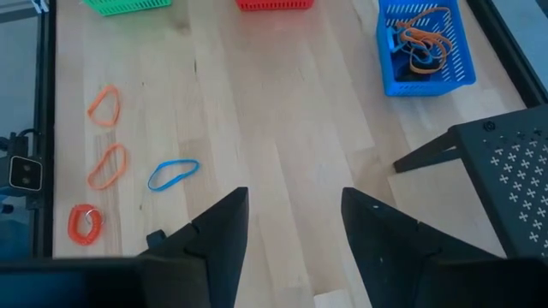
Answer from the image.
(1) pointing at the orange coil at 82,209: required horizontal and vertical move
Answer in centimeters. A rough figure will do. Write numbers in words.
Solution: twenty-eight centimetres to the left / fifteen centimetres down
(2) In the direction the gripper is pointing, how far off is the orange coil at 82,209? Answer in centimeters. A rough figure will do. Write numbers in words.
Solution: twenty-three centimetres
